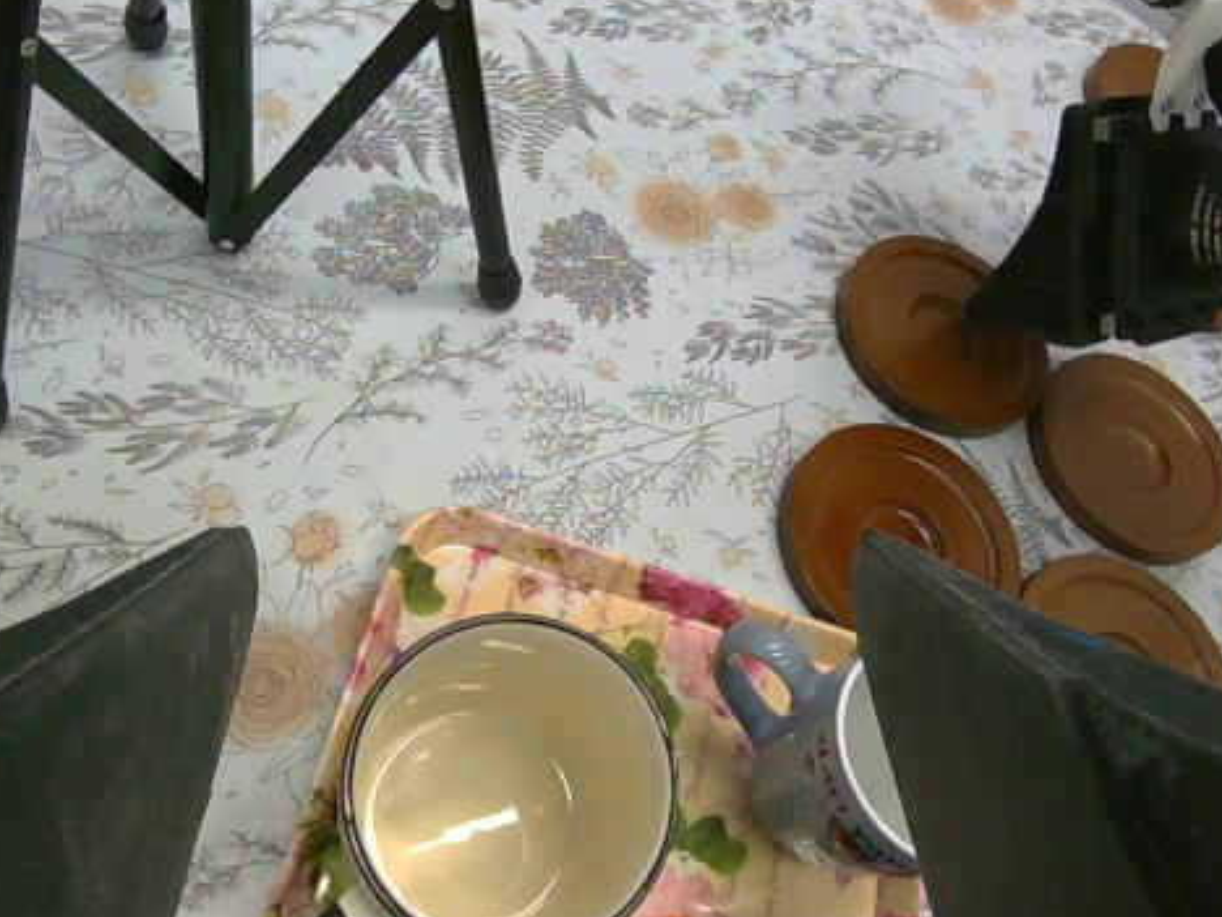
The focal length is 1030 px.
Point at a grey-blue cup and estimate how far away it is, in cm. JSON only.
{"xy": [821, 787], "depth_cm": 30.3}
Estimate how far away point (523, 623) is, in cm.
28.7
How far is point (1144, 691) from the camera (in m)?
0.09
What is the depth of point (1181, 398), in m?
0.52
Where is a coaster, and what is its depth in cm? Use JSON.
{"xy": [878, 476], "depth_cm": 44.5}
